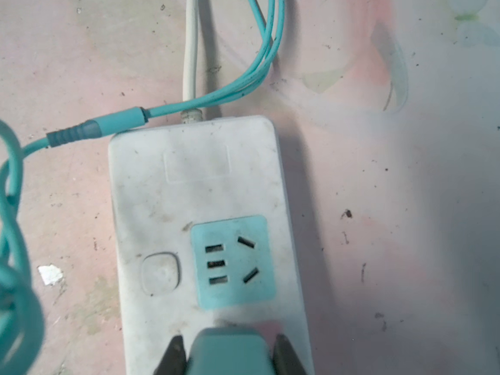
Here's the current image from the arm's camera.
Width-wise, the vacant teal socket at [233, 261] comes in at 32 mm.
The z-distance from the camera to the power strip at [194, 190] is 125 mm.
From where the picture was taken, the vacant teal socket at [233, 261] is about 121 mm away.
